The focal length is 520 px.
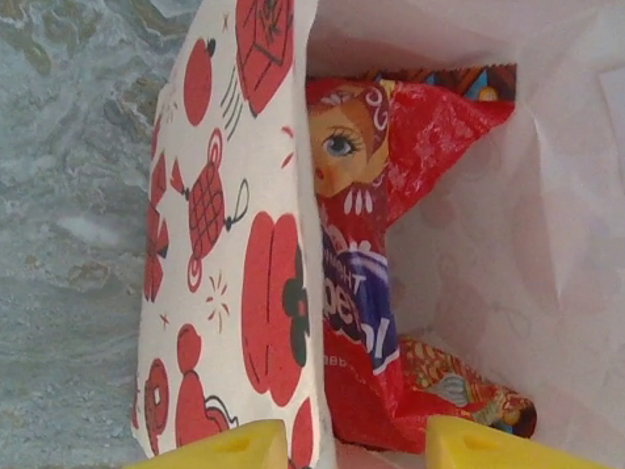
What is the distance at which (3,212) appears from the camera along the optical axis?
290 millimetres

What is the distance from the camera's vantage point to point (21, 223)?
29.4cm

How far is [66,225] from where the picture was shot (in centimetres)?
30.2

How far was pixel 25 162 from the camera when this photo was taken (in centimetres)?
29.6

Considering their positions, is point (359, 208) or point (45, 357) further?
point (45, 357)

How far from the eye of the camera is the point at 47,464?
0.957ft

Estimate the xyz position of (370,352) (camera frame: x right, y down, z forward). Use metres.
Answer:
(0.023, 0.046, 0.197)

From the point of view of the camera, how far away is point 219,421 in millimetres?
145

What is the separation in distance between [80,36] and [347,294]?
23.1 cm

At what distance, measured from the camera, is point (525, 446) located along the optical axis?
2.87 inches

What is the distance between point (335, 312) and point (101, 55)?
0.725 feet

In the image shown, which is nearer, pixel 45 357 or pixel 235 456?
pixel 235 456

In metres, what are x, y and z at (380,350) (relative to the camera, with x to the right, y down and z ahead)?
(0.026, 0.045, 0.197)

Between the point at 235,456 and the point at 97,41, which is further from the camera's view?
the point at 97,41

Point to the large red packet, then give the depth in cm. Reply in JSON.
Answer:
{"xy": [366, 263], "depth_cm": 19.3}

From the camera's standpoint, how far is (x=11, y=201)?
29.2 cm

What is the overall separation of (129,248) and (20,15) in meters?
0.142

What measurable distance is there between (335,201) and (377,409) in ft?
0.272
